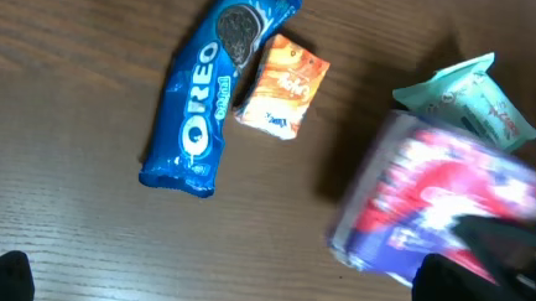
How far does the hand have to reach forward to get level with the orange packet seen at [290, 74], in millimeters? 233 mm
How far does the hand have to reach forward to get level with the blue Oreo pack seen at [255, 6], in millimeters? 246 mm
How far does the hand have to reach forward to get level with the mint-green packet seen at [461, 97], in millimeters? 263 mm
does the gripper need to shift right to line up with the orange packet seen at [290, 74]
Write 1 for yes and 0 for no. 1
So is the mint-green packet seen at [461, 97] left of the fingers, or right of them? right
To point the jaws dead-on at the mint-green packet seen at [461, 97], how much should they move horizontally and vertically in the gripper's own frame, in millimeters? 213 mm right, then 55 mm down
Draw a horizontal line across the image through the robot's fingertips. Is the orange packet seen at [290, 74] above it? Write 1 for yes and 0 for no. 1
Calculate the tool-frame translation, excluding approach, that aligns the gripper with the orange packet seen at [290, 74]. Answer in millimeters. 54 mm right, then 25 mm down
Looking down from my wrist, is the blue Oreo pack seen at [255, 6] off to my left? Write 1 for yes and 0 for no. 0
